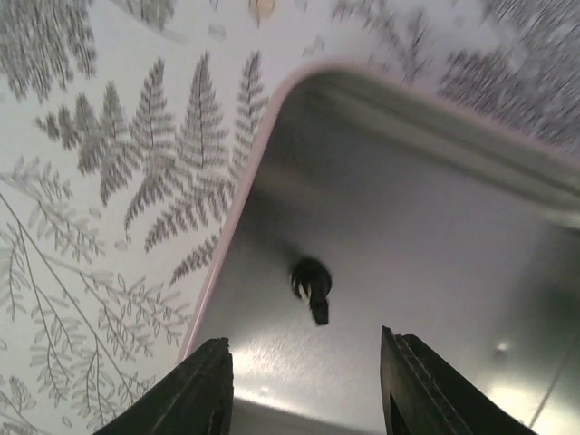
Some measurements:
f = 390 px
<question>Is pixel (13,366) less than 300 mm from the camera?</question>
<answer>yes</answer>
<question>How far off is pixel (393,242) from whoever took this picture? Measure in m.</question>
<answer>Estimated at 0.176 m.</answer>
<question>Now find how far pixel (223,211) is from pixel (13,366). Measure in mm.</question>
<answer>116 mm or so.</answer>
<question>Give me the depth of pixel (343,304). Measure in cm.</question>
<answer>Depth: 18.0 cm.</answer>
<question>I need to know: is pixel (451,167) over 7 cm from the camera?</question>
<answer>yes</answer>
